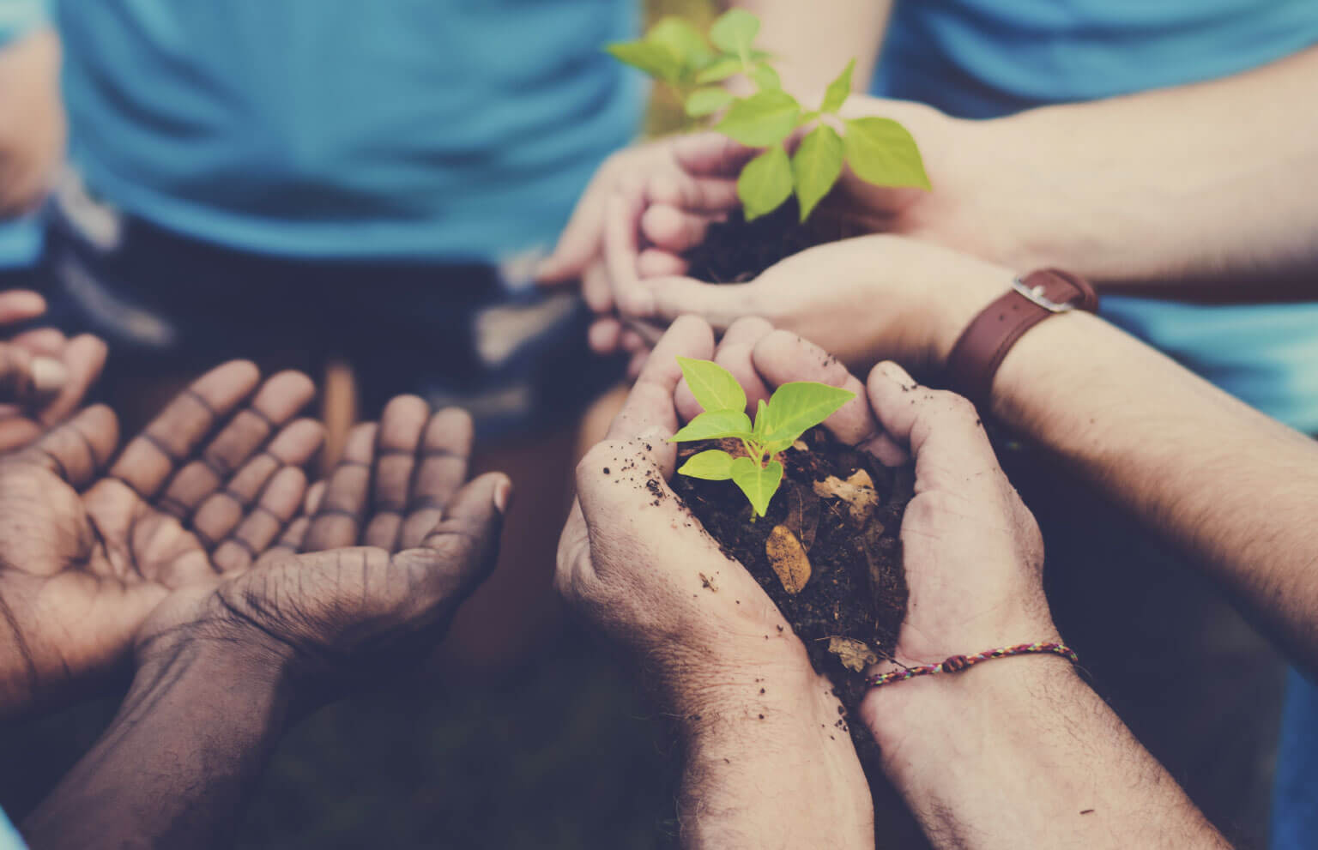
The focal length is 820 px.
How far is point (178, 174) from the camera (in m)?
0.36
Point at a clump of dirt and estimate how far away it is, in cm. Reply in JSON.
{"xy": [820, 552], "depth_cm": 24.0}
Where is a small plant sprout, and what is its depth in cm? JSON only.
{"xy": [771, 115], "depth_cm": 28.1}
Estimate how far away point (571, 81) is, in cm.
40.2
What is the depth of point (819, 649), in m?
0.24
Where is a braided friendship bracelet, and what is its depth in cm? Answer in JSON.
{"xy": [970, 662], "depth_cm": 23.8}
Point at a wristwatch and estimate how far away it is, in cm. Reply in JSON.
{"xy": [1012, 326], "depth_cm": 30.9}
